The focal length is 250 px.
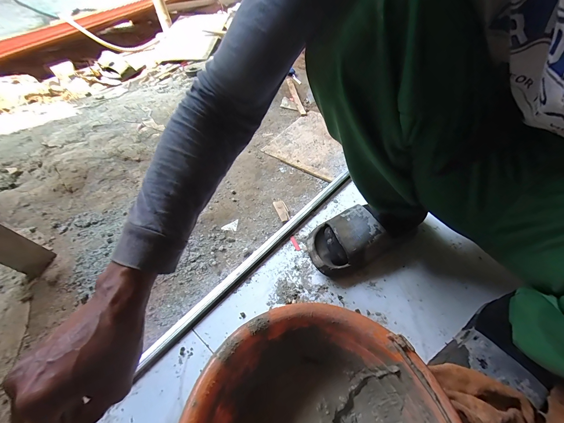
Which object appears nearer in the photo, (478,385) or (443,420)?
(443,420)

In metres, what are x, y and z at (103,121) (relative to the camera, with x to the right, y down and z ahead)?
(-0.617, -0.312, 0.868)

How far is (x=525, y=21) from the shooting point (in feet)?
0.592

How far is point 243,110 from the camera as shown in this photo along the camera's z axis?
0.942ft

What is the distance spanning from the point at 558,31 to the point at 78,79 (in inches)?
73.48

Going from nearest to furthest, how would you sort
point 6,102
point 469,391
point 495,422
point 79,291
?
1. point 495,422
2. point 469,391
3. point 79,291
4. point 6,102

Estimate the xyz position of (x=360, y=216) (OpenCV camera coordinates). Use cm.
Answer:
(16.1, 1.1, 51.5)

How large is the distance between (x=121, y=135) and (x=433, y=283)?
0.930 meters

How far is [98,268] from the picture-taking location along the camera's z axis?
0.533 meters

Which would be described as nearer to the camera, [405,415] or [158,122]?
[405,415]

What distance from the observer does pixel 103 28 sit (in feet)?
6.406

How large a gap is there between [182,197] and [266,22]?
192 millimetres

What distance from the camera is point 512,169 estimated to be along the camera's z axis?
0.291 metres

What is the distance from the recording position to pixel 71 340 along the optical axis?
229 mm

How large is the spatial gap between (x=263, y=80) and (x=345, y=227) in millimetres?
329

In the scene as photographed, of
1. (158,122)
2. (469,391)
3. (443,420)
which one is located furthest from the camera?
(158,122)

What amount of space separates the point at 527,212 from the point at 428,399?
0.794 ft

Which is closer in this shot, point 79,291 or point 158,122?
point 79,291

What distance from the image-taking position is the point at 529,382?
1.087 ft

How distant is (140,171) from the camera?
712mm

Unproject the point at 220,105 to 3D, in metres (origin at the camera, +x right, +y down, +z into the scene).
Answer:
(-0.068, -0.117, 0.278)

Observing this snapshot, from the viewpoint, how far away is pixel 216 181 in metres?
0.320

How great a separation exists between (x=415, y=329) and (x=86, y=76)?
1.866 m
